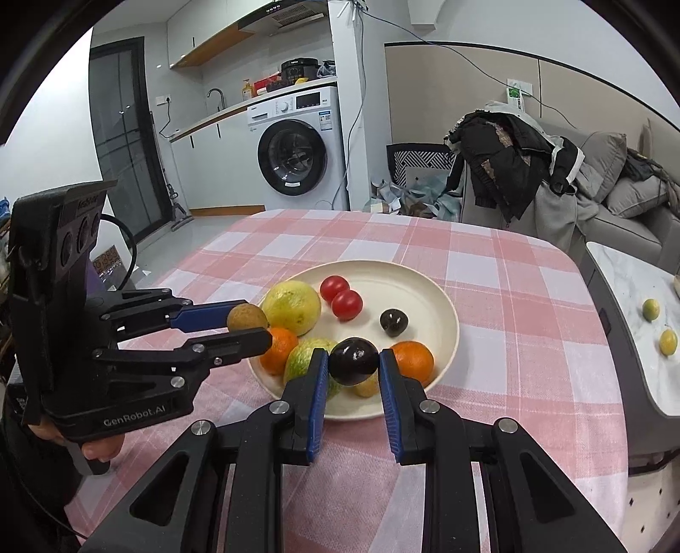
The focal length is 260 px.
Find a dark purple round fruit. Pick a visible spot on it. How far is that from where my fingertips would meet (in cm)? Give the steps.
Where the fingertips would meet: pixel (353, 365), depth ≈ 12.9 cm
Dark purple round fruit: pixel (354, 360), depth ≈ 11.9 cm
Forward = object depth − fingertip depth = 11.9 − 12.9 = -1.0 cm
Right of the fingertips ≈ 0.0 cm
Down from the fingertips ≈ -0.5 cm
Straight-line distance = √(forward² + right² + down²) = √((-1.0)² + 0.0² + (-0.5)²) = 1.1 cm
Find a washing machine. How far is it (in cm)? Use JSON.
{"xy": [298, 149], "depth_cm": 157.0}
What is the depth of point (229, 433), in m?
0.069
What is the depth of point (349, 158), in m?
1.404
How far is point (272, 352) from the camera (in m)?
0.204
